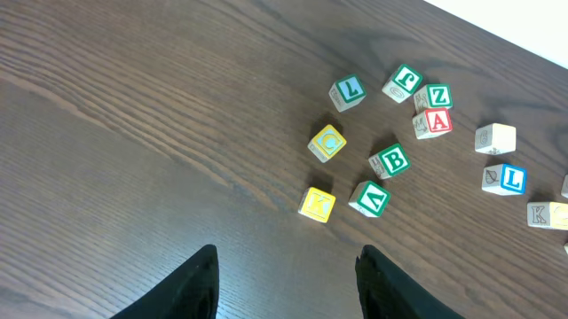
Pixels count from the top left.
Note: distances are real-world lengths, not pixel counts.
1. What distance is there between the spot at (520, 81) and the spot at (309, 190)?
34.2 centimetres
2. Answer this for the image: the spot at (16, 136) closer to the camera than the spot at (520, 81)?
yes
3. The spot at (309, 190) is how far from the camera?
31.2 centimetres
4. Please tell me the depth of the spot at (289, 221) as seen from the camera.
33.2 centimetres
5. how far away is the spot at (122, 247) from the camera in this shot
31.1 centimetres
